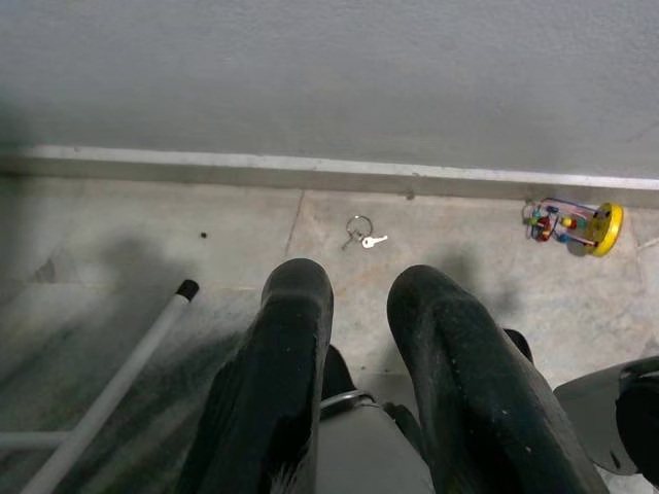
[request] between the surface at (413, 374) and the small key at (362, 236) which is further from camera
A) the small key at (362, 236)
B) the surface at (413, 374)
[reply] A) the small key at (362, 236)
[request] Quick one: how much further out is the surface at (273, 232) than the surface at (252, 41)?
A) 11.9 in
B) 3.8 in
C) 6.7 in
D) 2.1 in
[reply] A) 11.9 in
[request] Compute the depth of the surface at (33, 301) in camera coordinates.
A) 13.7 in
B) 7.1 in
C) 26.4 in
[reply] C) 26.4 in
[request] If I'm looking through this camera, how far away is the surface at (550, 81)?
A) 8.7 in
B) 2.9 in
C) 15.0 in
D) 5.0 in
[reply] C) 15.0 in
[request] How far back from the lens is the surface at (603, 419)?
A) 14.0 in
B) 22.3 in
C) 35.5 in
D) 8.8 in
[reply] A) 14.0 in
